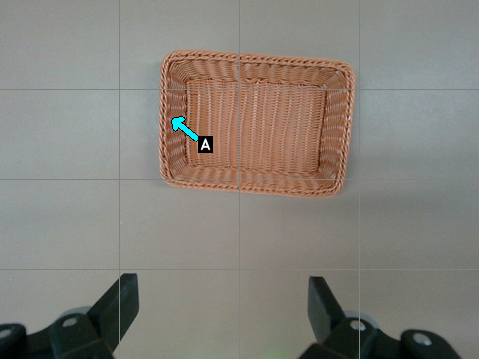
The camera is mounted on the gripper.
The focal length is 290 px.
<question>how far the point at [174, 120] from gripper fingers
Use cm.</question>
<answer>44.1 cm</answer>
